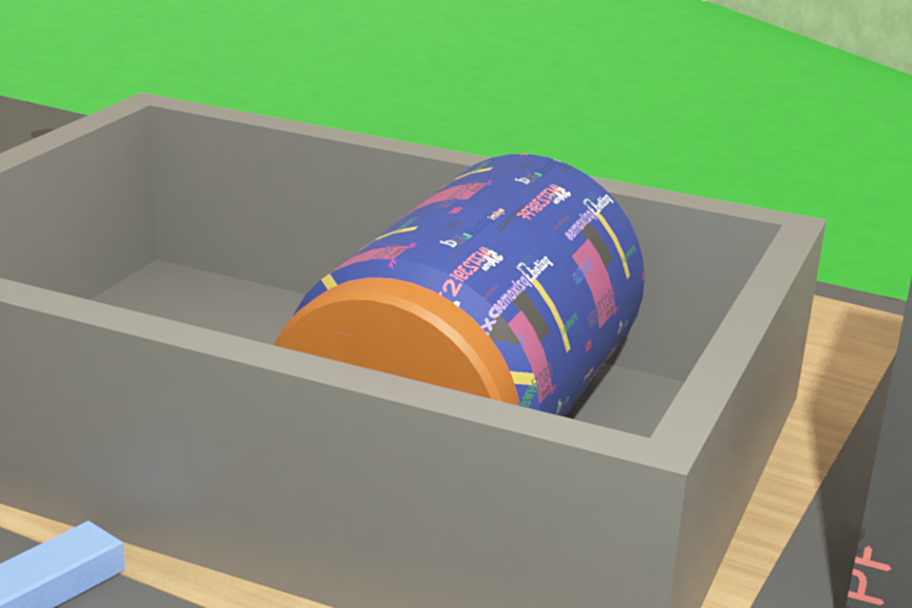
Looking at this photo, what's the depth of pixel [489, 319]? I need it in cm. Number only.
43.3
So how much further back is pixel [617, 19] than pixel [586, 199], then? I need it in cm. Number only.
425.2
Estimate the distance between the camera and pixel [466, 66]. I need it in cm. Number only.
416.5
Which is nearer in depth, pixel [283, 403] or pixel [113, 57]?
pixel [283, 403]
